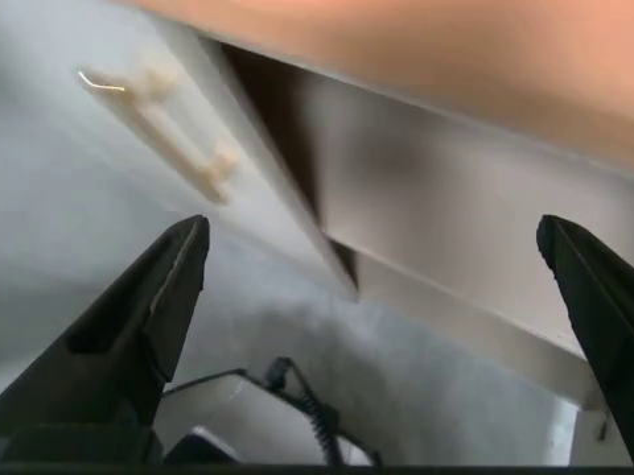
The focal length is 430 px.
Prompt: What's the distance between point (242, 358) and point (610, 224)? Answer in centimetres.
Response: Around 71.3 cm.

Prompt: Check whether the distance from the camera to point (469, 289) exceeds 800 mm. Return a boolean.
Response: False

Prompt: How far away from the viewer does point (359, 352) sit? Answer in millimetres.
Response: Around 833 mm.

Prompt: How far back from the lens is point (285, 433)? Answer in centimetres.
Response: Around 58.8 cm.

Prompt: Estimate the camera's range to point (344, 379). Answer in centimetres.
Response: Around 83.7 cm.

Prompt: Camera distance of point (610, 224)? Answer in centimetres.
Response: Around 42.3 cm.

